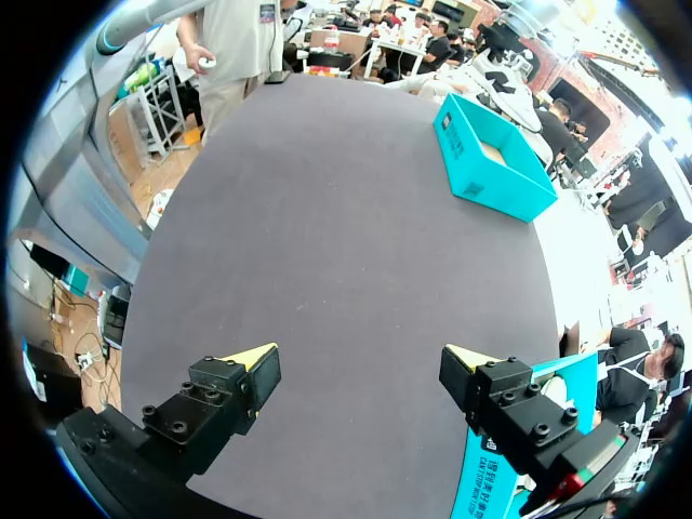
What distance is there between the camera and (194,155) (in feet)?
4.220

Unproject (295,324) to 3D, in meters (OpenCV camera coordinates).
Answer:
(-0.098, 0.087, 0.320)

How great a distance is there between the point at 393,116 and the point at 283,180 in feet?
1.461

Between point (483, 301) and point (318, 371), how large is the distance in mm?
335

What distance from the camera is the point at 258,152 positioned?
1.441 ft

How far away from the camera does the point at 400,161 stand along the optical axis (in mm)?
514

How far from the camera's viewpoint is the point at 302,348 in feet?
1.013

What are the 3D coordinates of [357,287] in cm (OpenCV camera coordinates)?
(-0.7, 3.4, 36.5)

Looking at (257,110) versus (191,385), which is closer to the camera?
(191,385)

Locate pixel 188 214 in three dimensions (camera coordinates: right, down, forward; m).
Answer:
(-0.341, -0.102, 0.345)

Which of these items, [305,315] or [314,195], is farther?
[314,195]

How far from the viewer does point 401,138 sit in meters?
0.561

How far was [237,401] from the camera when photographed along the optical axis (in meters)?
0.063

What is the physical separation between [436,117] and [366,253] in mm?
588

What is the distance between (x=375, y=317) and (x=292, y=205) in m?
0.249

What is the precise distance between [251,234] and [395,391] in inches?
13.85

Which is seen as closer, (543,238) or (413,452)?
(413,452)

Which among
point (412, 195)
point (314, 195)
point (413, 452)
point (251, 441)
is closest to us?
point (251, 441)

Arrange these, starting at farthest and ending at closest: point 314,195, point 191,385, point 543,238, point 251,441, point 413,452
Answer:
point 543,238 > point 314,195 > point 413,452 > point 251,441 > point 191,385

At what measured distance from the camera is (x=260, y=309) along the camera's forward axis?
0.316 m

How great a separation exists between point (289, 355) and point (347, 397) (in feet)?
0.346

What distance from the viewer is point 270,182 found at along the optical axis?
1.352 ft

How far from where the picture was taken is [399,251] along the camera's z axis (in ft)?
1.339
